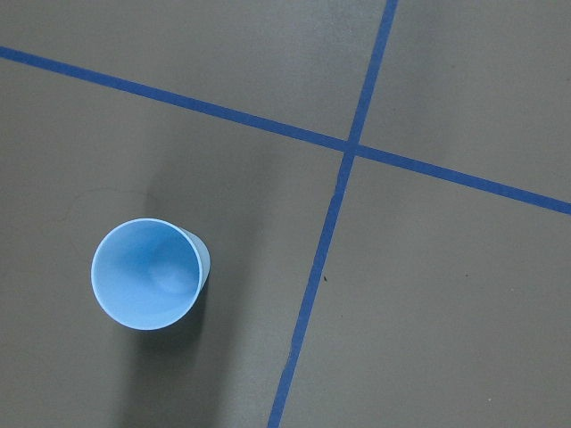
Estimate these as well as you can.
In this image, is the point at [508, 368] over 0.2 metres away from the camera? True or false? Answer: True.
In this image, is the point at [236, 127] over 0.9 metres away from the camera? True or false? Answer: False.
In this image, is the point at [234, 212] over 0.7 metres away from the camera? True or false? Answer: False.
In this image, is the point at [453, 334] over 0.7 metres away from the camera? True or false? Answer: False.
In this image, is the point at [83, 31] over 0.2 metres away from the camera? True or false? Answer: True.
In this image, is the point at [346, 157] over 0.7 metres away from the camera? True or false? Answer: False.
